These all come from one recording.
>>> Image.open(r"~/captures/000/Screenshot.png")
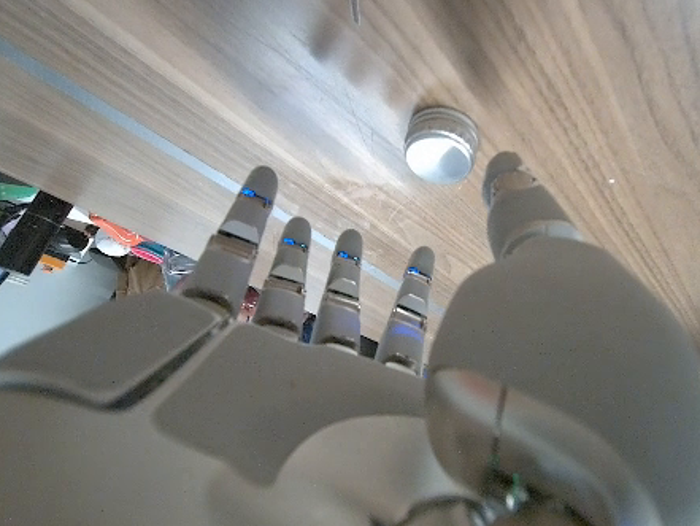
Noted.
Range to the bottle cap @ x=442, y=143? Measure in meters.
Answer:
About 0.163 m
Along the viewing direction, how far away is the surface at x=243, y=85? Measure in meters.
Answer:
About 0.193 m
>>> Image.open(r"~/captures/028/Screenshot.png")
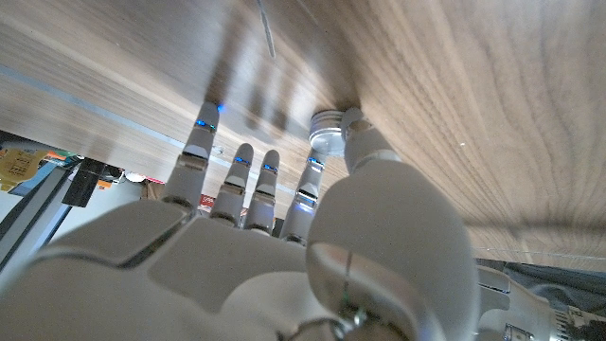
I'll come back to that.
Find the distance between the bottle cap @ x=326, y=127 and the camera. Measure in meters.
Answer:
About 0.125 m
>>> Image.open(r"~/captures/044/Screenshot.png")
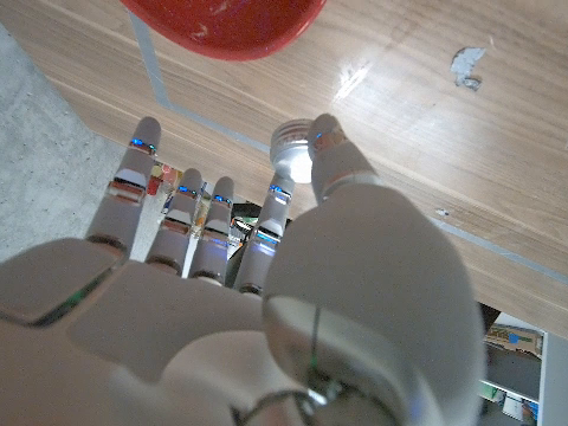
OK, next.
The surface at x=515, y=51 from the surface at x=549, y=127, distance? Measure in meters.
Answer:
About 0.077 m
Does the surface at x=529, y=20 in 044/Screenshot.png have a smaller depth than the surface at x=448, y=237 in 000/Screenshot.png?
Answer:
Yep
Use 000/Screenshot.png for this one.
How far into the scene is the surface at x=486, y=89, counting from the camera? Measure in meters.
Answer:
About 0.145 m
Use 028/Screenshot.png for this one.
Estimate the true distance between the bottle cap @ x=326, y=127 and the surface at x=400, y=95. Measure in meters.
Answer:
About 0.041 m
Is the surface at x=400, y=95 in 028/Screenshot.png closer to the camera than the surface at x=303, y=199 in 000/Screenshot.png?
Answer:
Yep
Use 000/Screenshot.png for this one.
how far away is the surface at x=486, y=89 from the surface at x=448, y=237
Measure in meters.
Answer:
About 0.130 m
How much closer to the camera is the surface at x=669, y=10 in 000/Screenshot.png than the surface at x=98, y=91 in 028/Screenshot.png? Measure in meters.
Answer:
0.049 m
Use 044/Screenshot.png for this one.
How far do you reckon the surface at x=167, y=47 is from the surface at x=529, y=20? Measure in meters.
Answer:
About 0.282 m
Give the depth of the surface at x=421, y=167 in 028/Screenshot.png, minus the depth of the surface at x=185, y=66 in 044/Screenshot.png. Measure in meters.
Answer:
-0.111 m
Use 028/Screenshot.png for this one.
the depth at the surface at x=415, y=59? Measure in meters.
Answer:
About 0.088 m
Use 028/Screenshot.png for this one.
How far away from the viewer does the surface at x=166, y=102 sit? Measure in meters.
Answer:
About 0.147 m
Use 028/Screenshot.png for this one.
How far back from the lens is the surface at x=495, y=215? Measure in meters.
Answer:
About 0.243 m
